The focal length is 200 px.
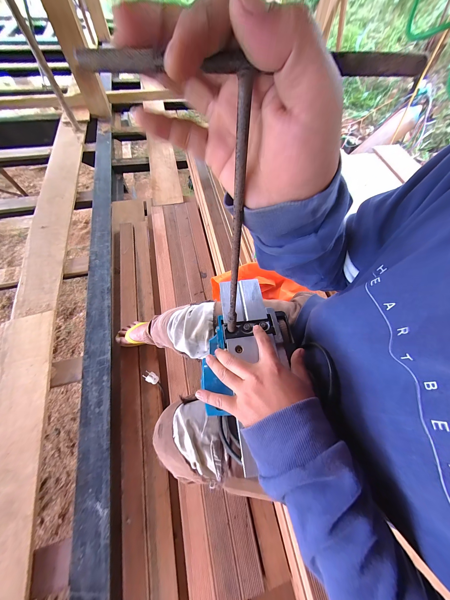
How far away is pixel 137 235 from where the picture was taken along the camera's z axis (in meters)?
1.152

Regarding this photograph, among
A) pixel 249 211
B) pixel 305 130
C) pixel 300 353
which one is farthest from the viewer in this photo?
pixel 300 353

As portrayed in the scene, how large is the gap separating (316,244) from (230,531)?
90.2 centimetres

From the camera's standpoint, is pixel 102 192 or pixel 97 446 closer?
pixel 97 446

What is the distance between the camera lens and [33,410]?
0.632m

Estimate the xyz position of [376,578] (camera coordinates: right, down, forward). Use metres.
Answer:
(0.120, 0.220, 0.155)

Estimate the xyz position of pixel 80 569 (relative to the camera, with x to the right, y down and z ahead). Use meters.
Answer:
(-0.381, 0.709, 0.516)

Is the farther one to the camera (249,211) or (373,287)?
(373,287)

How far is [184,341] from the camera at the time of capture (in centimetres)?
39.9

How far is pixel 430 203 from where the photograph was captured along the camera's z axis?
0.602 feet

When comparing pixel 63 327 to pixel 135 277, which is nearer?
pixel 135 277

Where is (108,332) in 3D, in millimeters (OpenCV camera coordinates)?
(-476, 131, 802)

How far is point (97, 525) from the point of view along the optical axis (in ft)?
1.828

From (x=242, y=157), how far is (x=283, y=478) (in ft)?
0.890

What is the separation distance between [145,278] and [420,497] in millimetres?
1033

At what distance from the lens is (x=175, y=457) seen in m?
0.333

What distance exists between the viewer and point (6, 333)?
2.493 feet

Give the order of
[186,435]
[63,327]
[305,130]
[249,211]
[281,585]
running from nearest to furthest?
[305,130]
[249,211]
[186,435]
[281,585]
[63,327]

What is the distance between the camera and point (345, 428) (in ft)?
0.771

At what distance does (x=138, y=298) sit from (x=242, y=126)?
91.7 centimetres

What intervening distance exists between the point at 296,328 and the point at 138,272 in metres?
0.863

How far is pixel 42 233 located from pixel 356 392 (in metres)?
1.398

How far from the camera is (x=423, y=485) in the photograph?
0.518 ft
